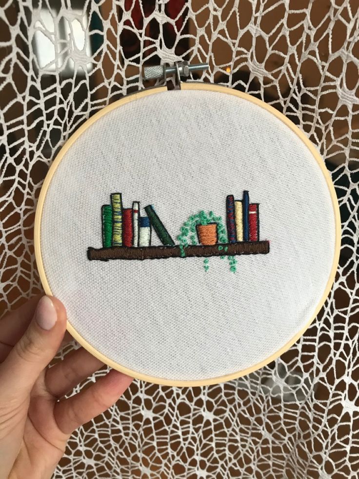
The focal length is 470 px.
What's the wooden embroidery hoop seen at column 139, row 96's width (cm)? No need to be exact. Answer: approx. 16 cm
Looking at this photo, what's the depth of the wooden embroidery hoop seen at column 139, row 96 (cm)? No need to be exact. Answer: approx. 24 cm
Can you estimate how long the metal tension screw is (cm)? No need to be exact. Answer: approx. 3 cm
